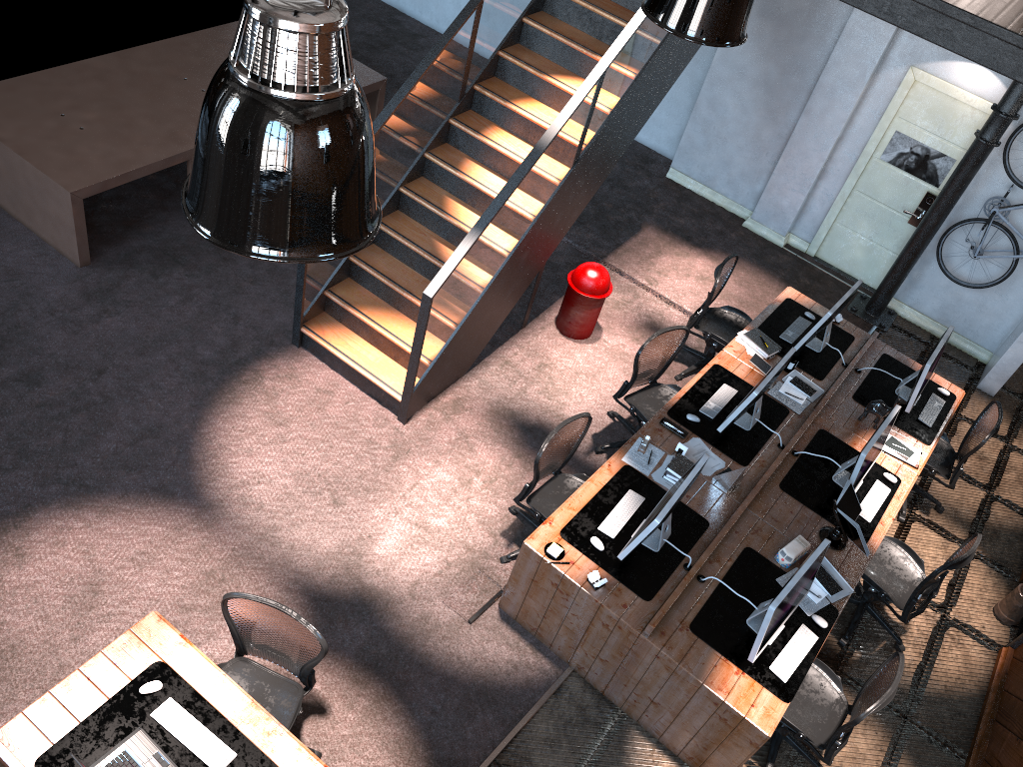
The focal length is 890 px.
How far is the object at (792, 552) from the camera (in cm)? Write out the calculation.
Edge pixels: (804, 538), (778, 565)
True size ~ 24.5 cm
Size in pixels = sqrt((804 - 778)**2 + (565 - 538)**2) = 37 px
Depth = focal length * true size / size in pixels = 890 * 24.5 / 37 = 589.3 cm
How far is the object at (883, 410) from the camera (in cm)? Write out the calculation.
Edge pixels: (873, 427), (904, 399)
True size ~ 32.1 cm
Size in pixels = sqrt((904 - 873)**2 + (427 - 399)**2) = 42 px
Depth = focal length * true size / size in pixels = 890 * 32.1 / 42 = 680.2 cm
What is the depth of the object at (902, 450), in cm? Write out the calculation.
Edge pixels: (886, 437), (923, 457)
True size ~ 31.7 cm
Size in pixels = sqrt((923 - 886)**2 + (457 - 437)**2) = 42 px
Depth = focal length * true size / size in pixels = 890 * 31.7 / 42 = 671.7 cm
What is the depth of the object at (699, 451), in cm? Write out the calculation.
Edge pixels: (687, 440), (718, 471)
True size ~ 30.4 cm
Size in pixels = sqrt((718 - 687)**2 + (471 - 440)**2) = 44 px
Depth = focal length * true size / size in pixels = 890 * 30.4 / 44 = 614.9 cm
